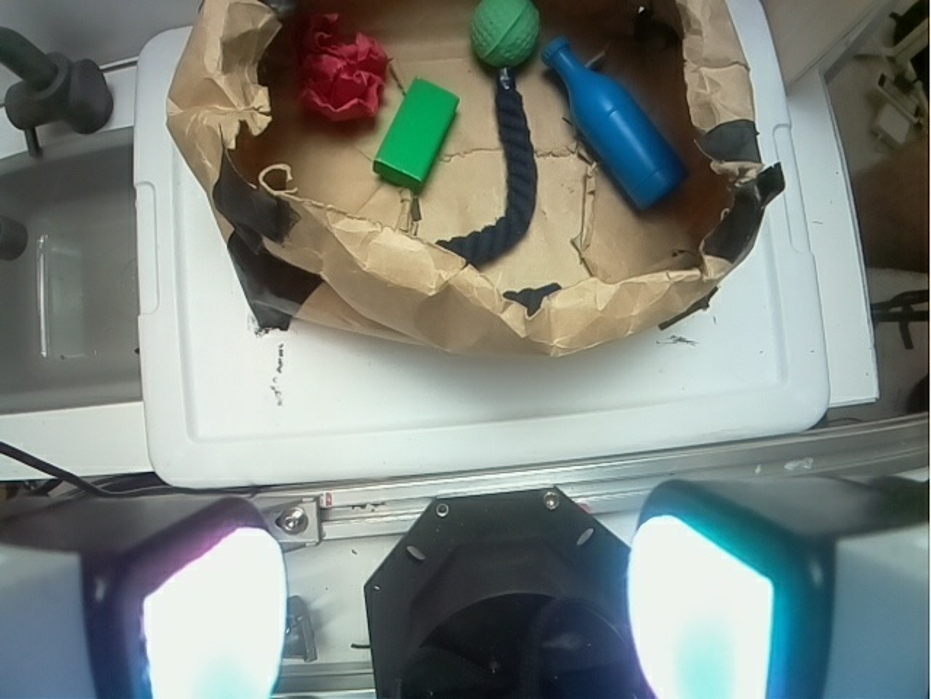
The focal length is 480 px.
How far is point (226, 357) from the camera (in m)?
0.296
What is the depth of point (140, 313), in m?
0.296
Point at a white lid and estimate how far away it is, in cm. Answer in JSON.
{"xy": [480, 417], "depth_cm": 29.1}
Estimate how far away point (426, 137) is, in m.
0.278
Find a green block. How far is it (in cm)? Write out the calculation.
Pixel: (416, 133)
Opposite edges: (393, 184), (439, 87)
Span in the image = sqrt((439 - 393)**2 + (184 - 87)**2) = 107 px
Physical span ~ 6.4 cm
Depth = focal length * physical span / span in the image = 480 * 6.4 / 107 = 28.7 cm
